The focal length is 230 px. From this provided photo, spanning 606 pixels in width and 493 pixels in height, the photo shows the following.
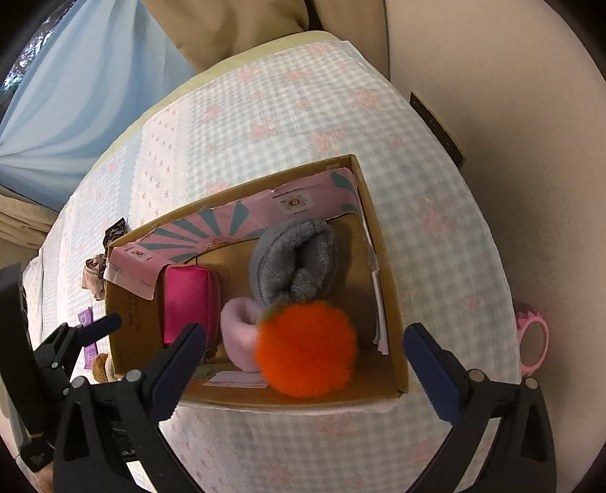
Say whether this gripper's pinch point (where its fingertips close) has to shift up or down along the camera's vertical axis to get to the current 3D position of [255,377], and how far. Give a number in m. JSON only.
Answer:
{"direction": "down", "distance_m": 0.065}

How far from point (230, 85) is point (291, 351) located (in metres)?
0.50

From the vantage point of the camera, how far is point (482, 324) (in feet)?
0.59

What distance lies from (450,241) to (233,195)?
21.5 centimetres

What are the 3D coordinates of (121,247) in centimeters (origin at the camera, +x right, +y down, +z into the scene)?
(-22.9, -1.1, 22.7)

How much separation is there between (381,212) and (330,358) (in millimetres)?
164

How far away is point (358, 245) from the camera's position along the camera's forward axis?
0.749 feet

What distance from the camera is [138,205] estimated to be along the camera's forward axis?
0.37 meters

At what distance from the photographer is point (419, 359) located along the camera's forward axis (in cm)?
8.7

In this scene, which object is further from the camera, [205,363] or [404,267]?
[205,363]

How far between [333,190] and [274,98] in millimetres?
261

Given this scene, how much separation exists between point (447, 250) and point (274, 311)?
182 mm

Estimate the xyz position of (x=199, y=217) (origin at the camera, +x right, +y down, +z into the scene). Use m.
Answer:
(-0.097, -0.036, 0.200)

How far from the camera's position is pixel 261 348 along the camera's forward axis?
0.15 metres

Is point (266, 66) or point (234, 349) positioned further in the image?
point (266, 66)

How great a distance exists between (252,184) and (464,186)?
228mm

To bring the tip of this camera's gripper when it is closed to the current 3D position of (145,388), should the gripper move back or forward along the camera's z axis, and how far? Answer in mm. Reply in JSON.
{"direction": "back", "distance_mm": 70}

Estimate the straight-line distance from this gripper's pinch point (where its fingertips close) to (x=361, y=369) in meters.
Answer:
0.07

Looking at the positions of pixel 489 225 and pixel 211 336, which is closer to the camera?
pixel 211 336

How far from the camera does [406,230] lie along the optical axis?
0.23m

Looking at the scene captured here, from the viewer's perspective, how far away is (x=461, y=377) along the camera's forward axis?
0.202ft

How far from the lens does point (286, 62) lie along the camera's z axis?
346mm

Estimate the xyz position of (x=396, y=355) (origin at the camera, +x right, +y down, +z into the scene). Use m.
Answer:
(0.057, 0.060, 0.126)

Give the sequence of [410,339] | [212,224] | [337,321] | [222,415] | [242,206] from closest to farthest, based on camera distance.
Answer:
[410,339] < [337,321] < [242,206] < [212,224] < [222,415]

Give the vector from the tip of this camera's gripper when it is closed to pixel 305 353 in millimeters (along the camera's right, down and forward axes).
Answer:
(0, 24, 9)

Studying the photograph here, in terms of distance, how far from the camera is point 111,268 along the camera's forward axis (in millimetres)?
220

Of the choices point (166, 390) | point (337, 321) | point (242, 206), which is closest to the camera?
point (166, 390)
